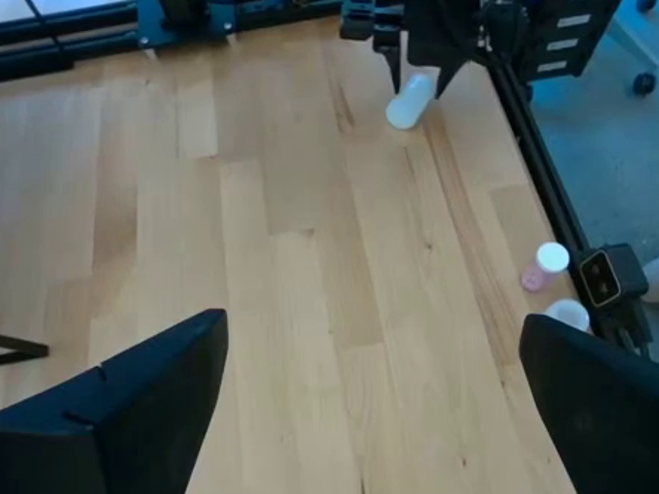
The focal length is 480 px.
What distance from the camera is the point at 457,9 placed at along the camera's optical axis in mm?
433

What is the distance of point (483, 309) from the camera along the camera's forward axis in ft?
1.49

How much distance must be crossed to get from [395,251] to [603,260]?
18.6cm

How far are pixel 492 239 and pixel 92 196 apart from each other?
437 mm

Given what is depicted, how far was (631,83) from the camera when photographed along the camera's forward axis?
5.136 ft

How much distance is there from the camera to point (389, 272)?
1.560ft

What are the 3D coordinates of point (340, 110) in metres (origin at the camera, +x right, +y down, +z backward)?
(0.013, -0.161, -0.567)

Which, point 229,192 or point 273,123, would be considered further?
point 273,123

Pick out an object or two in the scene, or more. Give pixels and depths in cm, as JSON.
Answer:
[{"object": "bottle", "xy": [410, 103], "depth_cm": 53.1}]

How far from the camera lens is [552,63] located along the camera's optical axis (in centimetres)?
75.6

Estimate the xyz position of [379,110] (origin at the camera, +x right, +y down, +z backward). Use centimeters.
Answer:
(5.8, -16.0, -56.3)

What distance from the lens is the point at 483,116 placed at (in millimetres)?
549

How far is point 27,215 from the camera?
53.4cm

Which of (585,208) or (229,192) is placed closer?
(229,192)

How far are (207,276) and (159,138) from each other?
193 millimetres

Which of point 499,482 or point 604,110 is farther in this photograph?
point 604,110

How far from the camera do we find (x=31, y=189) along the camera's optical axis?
21.60 inches

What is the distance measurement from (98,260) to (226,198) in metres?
0.15
